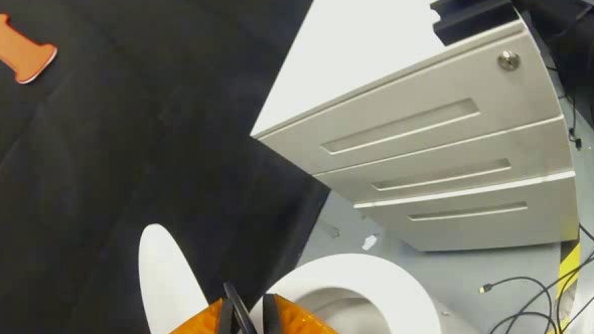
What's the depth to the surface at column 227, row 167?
107.8 cm
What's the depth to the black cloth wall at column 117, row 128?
84.9 cm
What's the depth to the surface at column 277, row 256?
119.6 cm
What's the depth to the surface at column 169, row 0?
96.6 cm
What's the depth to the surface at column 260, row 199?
115.2 cm
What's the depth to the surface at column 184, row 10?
100.2 cm
